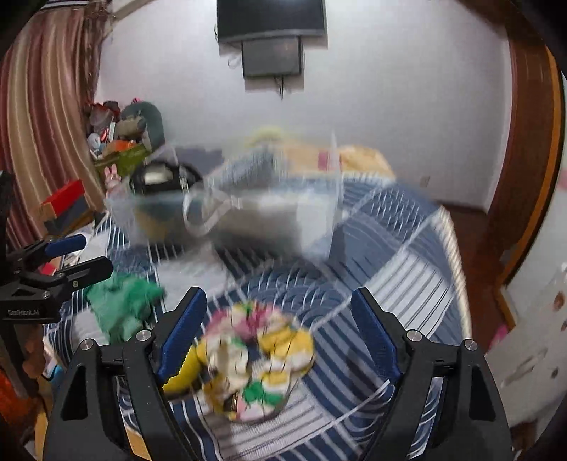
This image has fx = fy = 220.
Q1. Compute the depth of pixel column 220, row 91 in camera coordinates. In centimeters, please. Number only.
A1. 131.5

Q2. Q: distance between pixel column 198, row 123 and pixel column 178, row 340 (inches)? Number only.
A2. 70.2

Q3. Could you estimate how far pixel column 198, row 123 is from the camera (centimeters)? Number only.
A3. 148.2

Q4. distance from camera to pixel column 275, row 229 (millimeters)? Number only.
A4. 186

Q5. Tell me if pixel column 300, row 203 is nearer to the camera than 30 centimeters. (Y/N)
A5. Y.

